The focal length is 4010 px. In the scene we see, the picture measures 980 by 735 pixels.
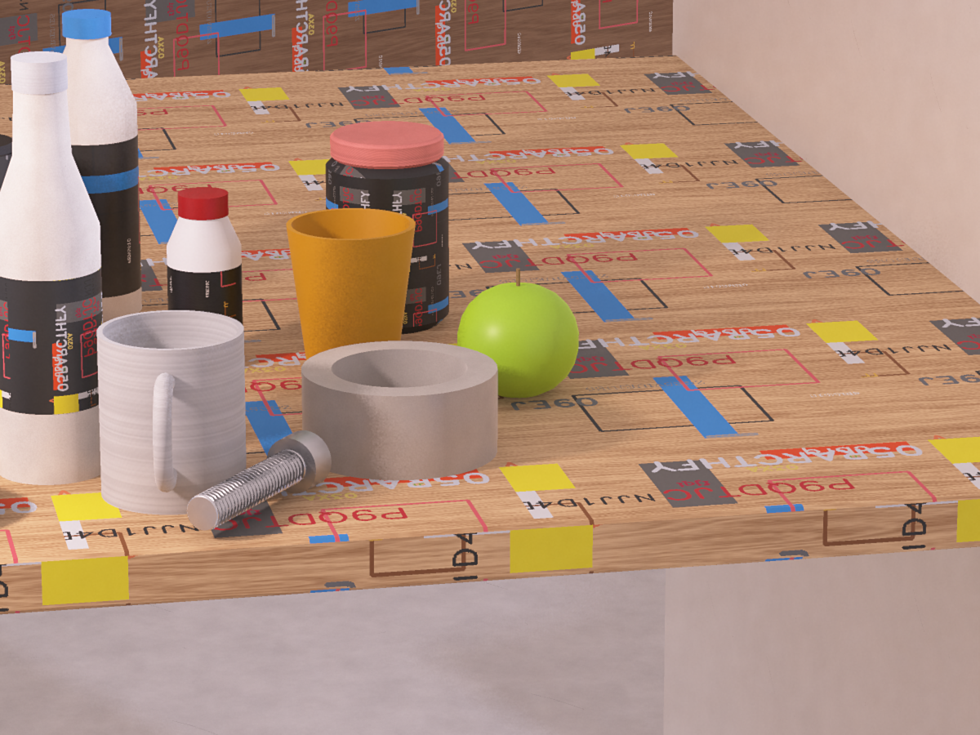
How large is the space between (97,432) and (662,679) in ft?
7.077

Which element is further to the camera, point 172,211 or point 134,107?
point 172,211

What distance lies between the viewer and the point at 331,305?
235.9 cm

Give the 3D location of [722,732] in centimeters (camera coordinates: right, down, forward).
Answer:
(18.8, 29.5, 324.6)

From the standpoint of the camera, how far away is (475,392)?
2.199m

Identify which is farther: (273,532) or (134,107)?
(134,107)

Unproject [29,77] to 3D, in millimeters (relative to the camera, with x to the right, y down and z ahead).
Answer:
(-245, -154, 2136)

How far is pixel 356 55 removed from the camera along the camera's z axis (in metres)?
6.764

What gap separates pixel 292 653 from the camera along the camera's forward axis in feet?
14.323

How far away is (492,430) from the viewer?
222.2cm

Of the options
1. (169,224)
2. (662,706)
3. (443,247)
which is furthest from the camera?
(662,706)

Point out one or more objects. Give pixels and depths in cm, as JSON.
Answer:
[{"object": "mug", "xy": [169, 407], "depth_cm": 208.7}, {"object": "cup", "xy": [350, 275], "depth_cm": 234.9}]

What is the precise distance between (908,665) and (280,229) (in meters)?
0.520

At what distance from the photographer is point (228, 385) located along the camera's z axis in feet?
6.994

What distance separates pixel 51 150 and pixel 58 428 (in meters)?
0.152

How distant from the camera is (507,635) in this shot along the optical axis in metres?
4.420

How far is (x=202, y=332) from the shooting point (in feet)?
7.157

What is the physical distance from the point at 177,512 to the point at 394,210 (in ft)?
1.208
